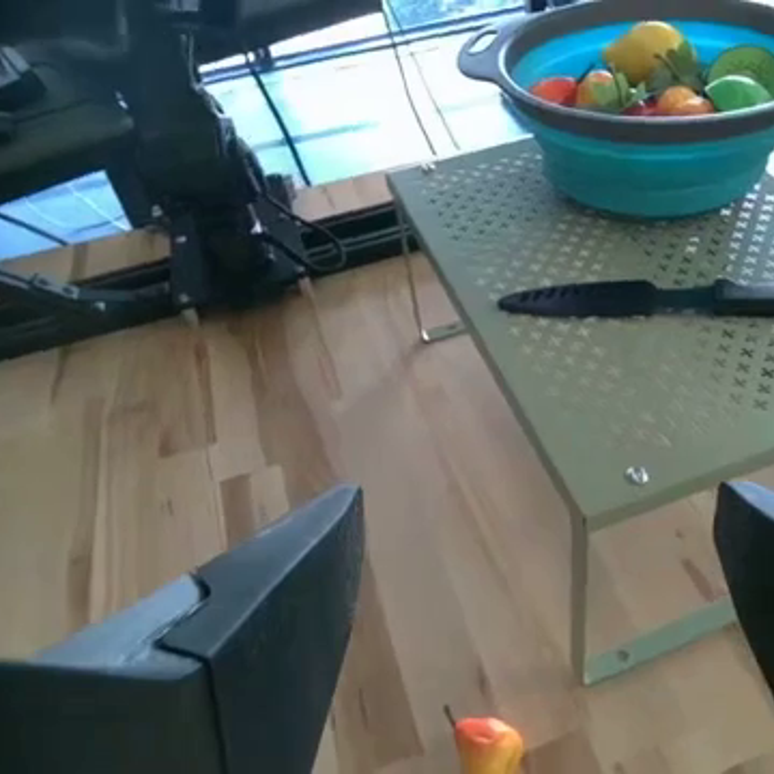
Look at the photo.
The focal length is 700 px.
Q: Is the halved green kiwi @ (742, 61) still farther away than 6 inches along the line the tool tip is pointing? Answer yes or no.
A: Yes.
Q: In which lateral direction, left or right, does the halved green kiwi @ (742, 61) sit relative to the gripper?
A: Right.
Q: The halved green kiwi @ (742, 61): does the gripper go up or down in its camera picture to point straight at it?
A: Up.
